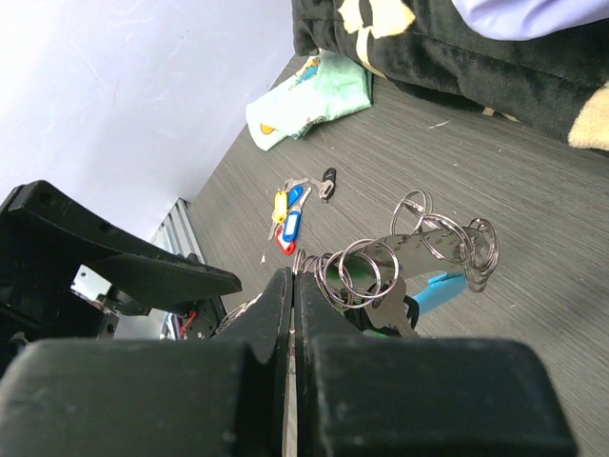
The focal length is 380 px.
[request] Does the gap between the lens and the surface at (257, 276) exceed 10 inches?
[reply] yes
[request] What's the z-distance of the surface at (543, 327) from the camera? Round it. Spell it out.
[reply] eleven inches
[request] Say the depth of the surface at (415, 44). Round it. Spell it out.
[reply] twelve inches
[request] Give the depth of the surface at (553, 212) relative to the camera. Round it. Spell it out.
[reply] twelve inches
[request] For my depth test, please say which of the surface at (332, 189) and the surface at (122, 79) is the farther object.
[reply] the surface at (122, 79)
[request] Please report the distance between the lens and the surface at (146, 79). Round it. Spell it out.
[reply] twenty-eight inches
[request] what is distance between the surface at (543, 327) and the surface at (146, 79)
Round it. Spell it out.
[reply] twenty-nine inches
